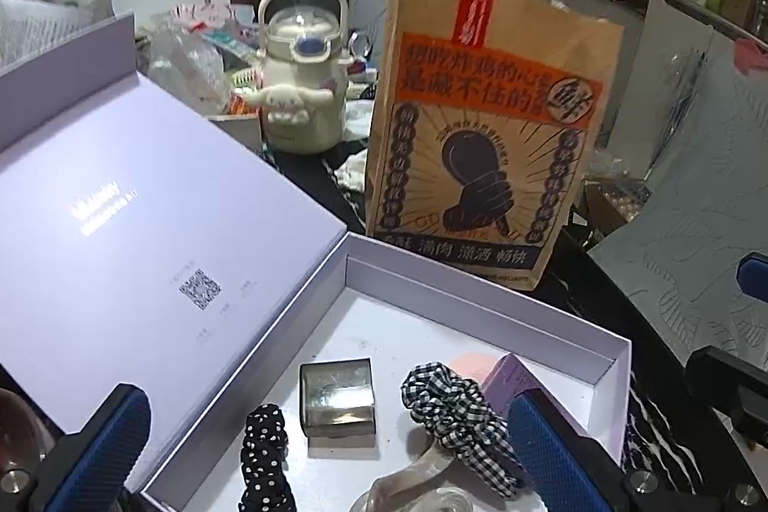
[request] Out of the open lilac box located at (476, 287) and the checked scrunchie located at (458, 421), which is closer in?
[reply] checked scrunchie
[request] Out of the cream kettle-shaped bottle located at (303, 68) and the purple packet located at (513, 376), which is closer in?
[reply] purple packet
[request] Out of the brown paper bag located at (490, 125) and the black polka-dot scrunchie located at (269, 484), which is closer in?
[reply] black polka-dot scrunchie
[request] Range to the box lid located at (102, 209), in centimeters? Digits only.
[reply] 24.0
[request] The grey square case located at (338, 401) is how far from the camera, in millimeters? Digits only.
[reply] 239
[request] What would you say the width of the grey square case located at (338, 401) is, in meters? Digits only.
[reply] 0.043
